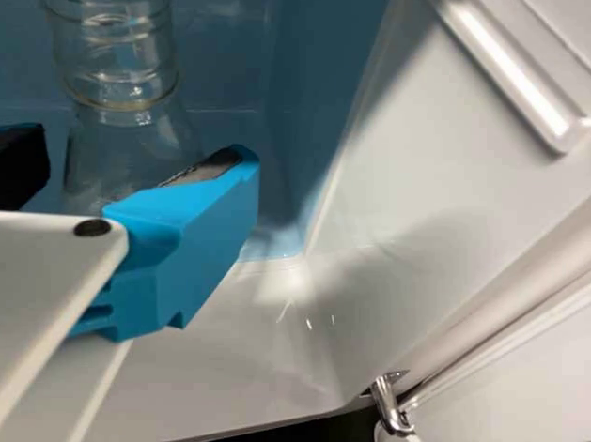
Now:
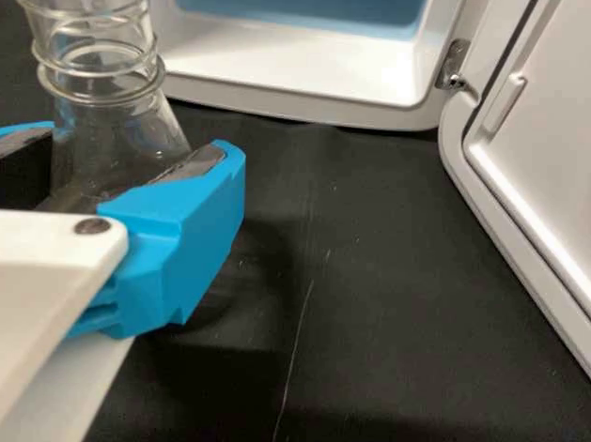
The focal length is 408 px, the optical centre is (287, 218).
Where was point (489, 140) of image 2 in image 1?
out of view
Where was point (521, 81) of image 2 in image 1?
out of view
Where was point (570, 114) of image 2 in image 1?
out of view
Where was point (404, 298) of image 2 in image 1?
out of view
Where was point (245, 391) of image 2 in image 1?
out of view
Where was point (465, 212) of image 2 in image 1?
out of view
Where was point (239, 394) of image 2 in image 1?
out of view
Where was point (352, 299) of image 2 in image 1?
out of view
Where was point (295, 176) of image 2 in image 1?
out of view
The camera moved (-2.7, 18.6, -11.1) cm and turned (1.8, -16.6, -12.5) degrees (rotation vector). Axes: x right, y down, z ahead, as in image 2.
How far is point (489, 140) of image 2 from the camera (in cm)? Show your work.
Same point in image 1: out of view, so can't triangulate
Depth by eye ≈ 26.2 cm
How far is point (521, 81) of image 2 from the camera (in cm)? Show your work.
Same point in image 1: out of view, so can't triangulate
Depth by eye ≈ 22.7 cm
